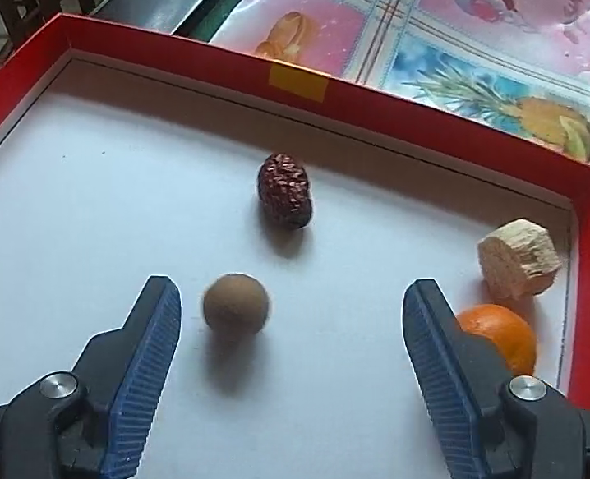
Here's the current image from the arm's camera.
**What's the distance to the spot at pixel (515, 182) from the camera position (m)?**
About 0.201m.

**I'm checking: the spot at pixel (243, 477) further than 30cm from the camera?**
No.

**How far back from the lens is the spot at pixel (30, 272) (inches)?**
About 6.8in.

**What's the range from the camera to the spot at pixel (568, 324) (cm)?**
About 17.3cm.

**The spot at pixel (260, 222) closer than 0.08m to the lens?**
No.

